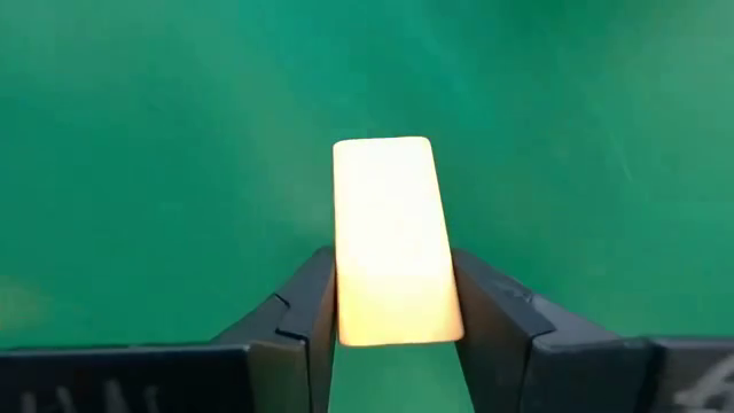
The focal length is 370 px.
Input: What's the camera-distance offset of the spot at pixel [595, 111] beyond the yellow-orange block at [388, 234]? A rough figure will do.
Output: 60 mm.
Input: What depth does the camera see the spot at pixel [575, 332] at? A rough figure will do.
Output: 59 mm.
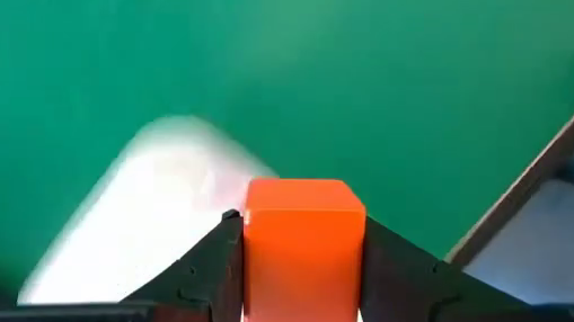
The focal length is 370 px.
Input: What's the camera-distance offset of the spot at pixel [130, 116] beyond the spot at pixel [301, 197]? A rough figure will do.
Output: 133 mm.
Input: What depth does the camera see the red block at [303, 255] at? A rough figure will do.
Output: 88 mm.
